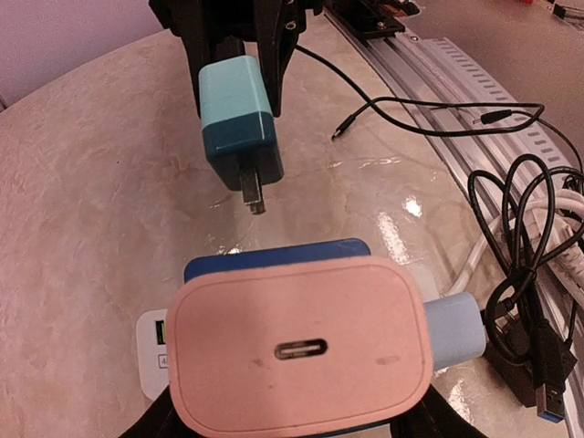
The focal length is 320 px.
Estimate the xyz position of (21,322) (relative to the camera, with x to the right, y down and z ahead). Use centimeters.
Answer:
(-23.7, 9.0, 20.1)

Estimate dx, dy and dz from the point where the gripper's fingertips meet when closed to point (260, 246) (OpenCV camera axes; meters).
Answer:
(-0.023, -0.033, 0.120)

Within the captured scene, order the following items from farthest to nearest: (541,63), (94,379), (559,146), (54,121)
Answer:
1. (54,121)
2. (541,63)
3. (559,146)
4. (94,379)

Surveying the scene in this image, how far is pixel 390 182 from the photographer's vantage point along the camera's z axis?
0.755ft

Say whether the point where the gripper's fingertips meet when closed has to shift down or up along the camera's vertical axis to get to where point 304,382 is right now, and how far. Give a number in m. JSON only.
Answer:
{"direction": "up", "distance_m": 0.027}

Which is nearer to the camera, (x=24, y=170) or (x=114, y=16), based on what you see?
(x=24, y=170)

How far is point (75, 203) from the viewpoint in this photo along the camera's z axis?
10.47 inches

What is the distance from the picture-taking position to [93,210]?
0.256 m

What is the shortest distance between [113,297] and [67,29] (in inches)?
24.04

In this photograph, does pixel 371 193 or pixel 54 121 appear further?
pixel 54 121

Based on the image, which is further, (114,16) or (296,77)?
(114,16)

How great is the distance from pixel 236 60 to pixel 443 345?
0.439 ft

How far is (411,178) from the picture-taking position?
0.755 ft

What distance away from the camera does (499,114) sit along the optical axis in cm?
25.3

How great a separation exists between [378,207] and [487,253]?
84mm

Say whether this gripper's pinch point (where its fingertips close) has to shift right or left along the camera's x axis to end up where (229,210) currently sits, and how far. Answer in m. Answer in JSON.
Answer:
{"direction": "left", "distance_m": 0.048}

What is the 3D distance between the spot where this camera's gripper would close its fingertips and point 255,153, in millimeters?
78

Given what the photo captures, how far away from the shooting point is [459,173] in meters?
0.227

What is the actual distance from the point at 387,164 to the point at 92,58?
656 millimetres

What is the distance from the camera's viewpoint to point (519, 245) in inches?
5.89

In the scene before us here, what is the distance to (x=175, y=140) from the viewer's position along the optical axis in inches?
11.41

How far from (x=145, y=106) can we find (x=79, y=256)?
0.195 metres

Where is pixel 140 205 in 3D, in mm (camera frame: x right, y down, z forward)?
(-128, -12, 250)

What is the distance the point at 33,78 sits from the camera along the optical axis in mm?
515

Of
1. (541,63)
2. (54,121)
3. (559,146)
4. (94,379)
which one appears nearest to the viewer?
(94,379)

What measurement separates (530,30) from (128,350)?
0.661 metres

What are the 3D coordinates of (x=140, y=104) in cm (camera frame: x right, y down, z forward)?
(-18.2, -13.8, 34.1)
